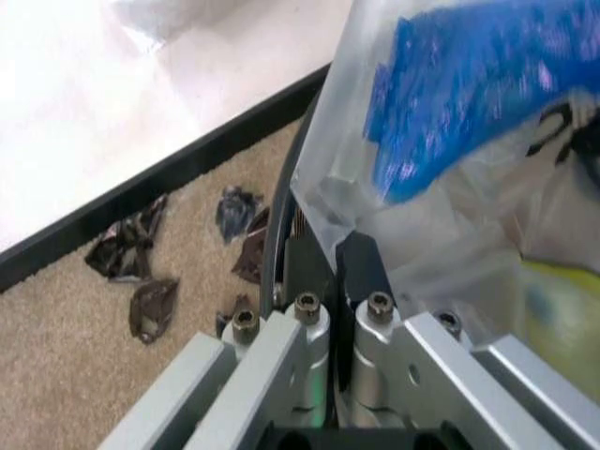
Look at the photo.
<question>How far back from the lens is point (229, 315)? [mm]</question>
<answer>393 mm.</answer>
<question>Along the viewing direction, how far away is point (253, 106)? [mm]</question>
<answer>447 mm.</answer>
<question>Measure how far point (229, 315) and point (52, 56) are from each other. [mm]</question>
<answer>278 mm.</answer>
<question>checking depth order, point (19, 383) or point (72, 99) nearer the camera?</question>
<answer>Point (72, 99).</answer>
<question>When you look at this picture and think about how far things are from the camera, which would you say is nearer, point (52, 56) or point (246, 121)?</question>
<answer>Point (52, 56).</answer>
